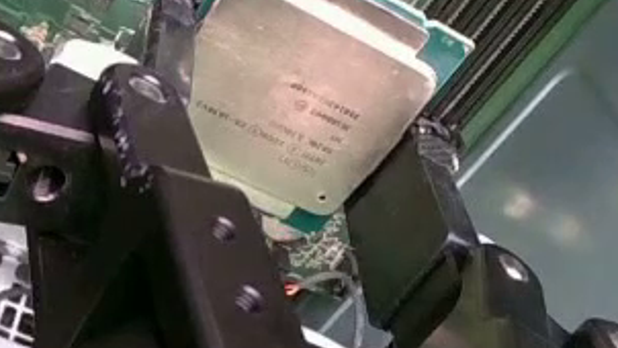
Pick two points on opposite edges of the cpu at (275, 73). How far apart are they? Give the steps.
Physical size ≈ 4.3 cm
Edge pixels: (197, 30), (397, 141)
Size in the image = √((397 − 197)² + (141 − 30)²) = 229 px
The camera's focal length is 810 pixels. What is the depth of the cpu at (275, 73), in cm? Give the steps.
Distance from the camera = focal length × physical size ÷ size in the image = 810 × 4.3 ÷ 229 = 15.2 cm
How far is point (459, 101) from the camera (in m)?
0.274
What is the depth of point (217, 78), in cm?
14.4
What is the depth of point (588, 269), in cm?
21.4
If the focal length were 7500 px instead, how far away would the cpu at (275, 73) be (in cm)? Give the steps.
Distance from the camera = focal length × physical size ÷ size in the image = 7500 × 4.3 ÷ 229 = 140.8 cm
